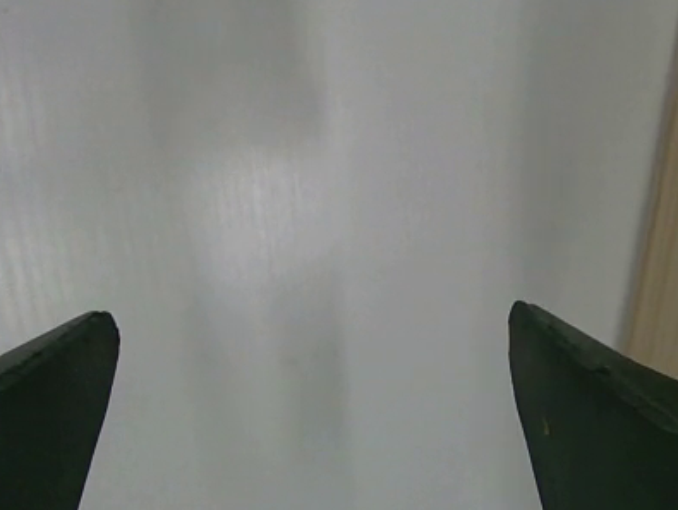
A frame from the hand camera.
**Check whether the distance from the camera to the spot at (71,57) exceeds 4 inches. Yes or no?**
yes

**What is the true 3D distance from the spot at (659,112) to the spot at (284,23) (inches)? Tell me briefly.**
Estimated: 6.5 inches.

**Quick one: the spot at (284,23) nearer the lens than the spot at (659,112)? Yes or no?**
yes

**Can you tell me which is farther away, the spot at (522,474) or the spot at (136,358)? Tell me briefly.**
That's the spot at (522,474).

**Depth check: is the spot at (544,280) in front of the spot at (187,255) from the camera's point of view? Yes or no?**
no

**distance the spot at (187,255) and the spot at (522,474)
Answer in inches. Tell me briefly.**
I'd say 8.1 inches.

